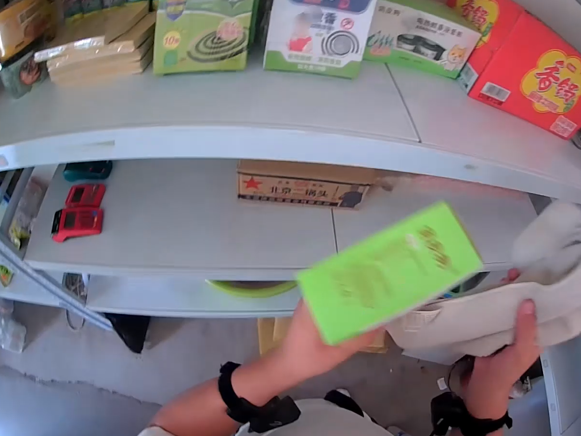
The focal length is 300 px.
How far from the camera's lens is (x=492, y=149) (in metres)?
0.524

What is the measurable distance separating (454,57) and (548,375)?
1369 mm

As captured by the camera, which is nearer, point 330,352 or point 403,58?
point 330,352

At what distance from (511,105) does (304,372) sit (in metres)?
0.622

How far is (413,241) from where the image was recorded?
185 mm

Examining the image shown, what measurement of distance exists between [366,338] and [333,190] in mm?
484

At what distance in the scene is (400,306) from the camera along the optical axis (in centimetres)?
17.5

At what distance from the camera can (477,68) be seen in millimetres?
421

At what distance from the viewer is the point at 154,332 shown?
1292mm

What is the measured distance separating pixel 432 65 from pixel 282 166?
38.5 centimetres

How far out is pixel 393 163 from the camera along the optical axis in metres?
0.371

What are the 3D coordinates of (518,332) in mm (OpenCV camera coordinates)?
(233, 118, 221)

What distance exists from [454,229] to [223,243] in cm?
67.2

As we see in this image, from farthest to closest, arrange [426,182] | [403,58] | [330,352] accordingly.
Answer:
[426,182] > [403,58] > [330,352]

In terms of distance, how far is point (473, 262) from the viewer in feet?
0.565

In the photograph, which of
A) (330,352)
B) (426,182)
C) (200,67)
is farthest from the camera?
(426,182)

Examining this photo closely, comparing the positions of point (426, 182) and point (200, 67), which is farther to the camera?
point (426, 182)

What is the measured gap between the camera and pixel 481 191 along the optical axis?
796 mm

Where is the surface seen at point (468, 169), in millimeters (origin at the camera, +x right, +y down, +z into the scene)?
(262, -77, 380)

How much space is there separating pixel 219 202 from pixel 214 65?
42.8 cm

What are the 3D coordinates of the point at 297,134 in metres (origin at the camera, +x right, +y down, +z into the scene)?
(0.006, -0.106, 0.367)

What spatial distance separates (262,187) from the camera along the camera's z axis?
2.304ft

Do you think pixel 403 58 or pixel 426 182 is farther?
pixel 426 182
